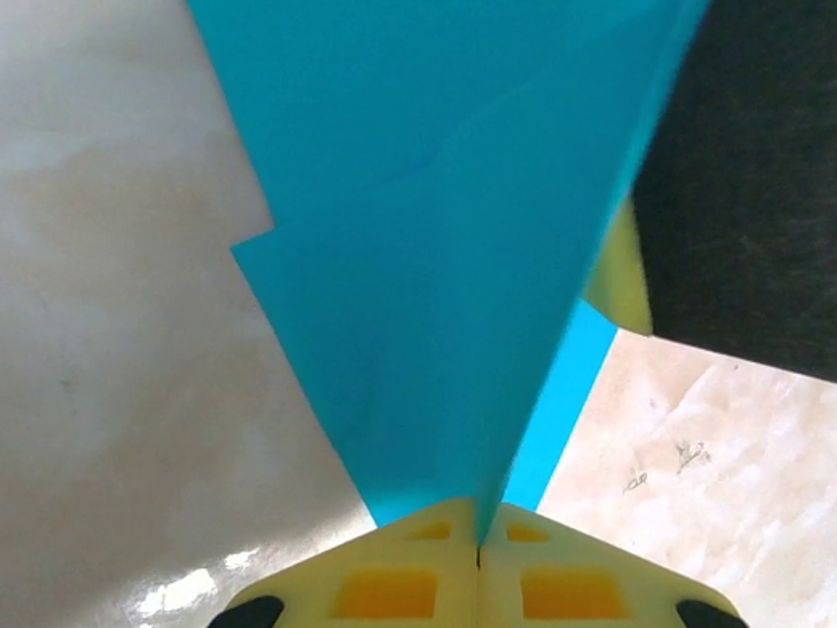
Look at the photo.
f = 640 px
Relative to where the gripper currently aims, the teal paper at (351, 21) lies 1.9 centimeters left and 6.8 centimeters up.
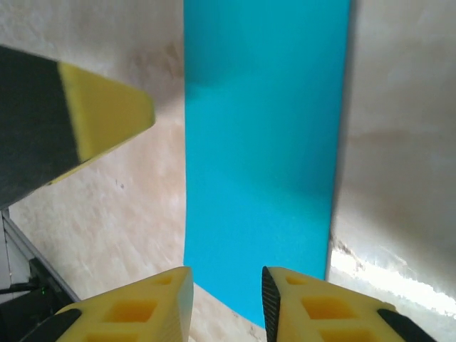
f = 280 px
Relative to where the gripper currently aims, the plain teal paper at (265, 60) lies 1.7 centimeters right and 6.3 centimeters up.
